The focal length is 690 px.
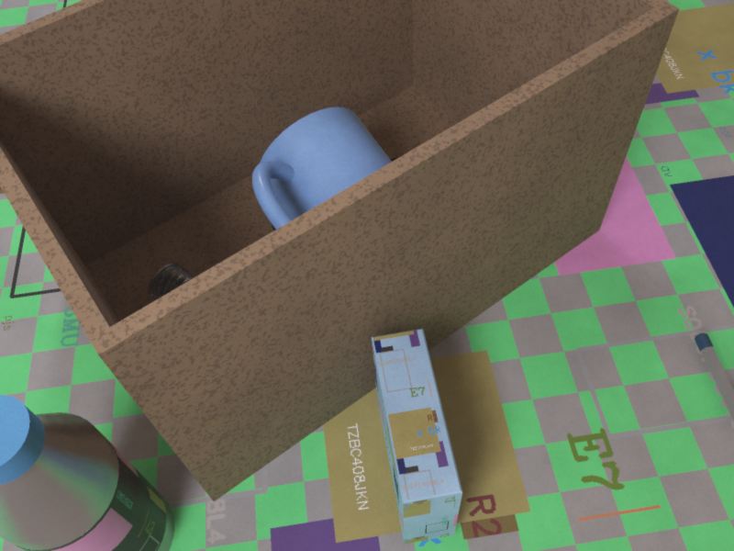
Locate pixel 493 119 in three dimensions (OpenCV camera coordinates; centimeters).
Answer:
(5.3, -6.6, 29.4)

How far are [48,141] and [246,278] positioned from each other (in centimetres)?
20.3

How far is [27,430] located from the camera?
0.825ft

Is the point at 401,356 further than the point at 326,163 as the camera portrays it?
No

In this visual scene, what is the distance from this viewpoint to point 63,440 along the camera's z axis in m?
0.275

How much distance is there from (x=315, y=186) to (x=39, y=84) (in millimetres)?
154

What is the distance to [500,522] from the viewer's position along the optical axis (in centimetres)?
36.5

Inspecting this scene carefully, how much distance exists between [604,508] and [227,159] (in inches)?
12.80

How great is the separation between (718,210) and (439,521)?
296 millimetres

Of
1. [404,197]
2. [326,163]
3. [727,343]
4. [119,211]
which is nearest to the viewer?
[404,197]

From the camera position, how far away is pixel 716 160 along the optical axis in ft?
1.639

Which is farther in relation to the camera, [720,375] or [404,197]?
[720,375]

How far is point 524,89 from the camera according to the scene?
303 mm

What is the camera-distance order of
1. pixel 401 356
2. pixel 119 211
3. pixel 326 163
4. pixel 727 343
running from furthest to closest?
pixel 119 211 > pixel 727 343 > pixel 326 163 > pixel 401 356

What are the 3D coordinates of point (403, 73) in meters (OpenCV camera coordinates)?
(0.028, -0.157, 0.539)

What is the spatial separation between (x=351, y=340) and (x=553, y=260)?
17.1 centimetres

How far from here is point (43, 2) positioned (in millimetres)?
655

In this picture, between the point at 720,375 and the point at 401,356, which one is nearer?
the point at 401,356

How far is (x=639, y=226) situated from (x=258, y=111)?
0.271 metres

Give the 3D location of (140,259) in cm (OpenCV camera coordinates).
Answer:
(-15.4, -1.1, 47.2)

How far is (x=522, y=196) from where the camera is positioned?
36.1cm

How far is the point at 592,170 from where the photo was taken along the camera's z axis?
39.4cm

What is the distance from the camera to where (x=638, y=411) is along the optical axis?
1.297 ft
